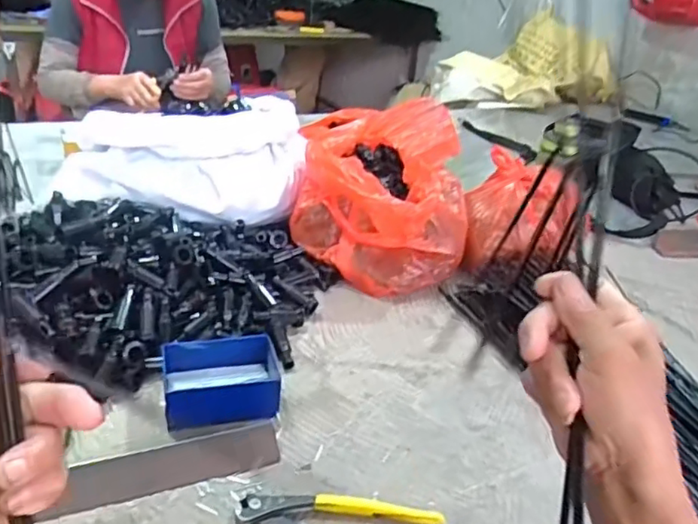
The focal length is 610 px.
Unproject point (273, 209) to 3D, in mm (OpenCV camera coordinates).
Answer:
(-113, -78, 912)

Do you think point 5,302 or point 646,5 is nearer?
point 5,302

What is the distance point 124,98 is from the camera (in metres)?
1.61

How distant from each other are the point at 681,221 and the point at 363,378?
3.232 feet

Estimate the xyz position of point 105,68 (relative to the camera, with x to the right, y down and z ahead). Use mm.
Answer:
(-695, -551, 1721)

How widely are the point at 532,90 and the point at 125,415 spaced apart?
1.87 meters

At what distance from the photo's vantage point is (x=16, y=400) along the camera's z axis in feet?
0.87

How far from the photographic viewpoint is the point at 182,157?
0.86 metres

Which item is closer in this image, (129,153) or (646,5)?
(129,153)

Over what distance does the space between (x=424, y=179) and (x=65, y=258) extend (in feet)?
1.53

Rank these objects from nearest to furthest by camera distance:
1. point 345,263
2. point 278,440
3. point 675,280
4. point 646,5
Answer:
point 278,440 < point 345,263 < point 675,280 < point 646,5

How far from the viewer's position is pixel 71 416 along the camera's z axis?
0.26 metres

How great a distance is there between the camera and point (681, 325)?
871 mm

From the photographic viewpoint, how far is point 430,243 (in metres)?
0.88

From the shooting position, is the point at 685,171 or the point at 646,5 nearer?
the point at 685,171

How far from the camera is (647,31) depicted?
2232 millimetres

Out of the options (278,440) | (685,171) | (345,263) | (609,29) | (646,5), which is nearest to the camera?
(278,440)

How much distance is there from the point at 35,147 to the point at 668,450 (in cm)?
129.4

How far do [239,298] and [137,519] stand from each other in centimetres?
32.5

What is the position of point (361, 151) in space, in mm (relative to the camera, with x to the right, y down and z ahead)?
(22, -190, 1042)

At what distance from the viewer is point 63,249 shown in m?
0.68

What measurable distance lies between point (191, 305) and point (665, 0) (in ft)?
6.97

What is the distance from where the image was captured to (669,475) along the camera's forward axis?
30.3 cm
